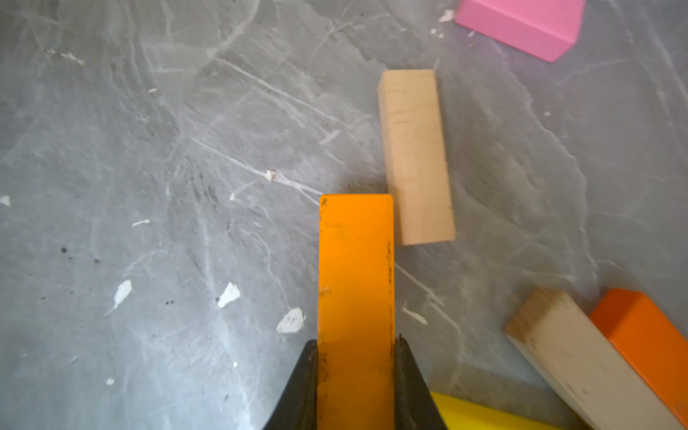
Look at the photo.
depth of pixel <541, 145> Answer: Looks like 0.131 meters.
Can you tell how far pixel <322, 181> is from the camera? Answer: Its depth is about 0.116 meters.
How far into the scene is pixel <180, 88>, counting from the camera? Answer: The depth is 0.113 meters.
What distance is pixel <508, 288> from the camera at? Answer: Looks like 0.121 meters.
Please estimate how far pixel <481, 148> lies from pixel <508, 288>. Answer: 0.068 meters
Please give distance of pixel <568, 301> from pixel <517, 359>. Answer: 0.036 meters
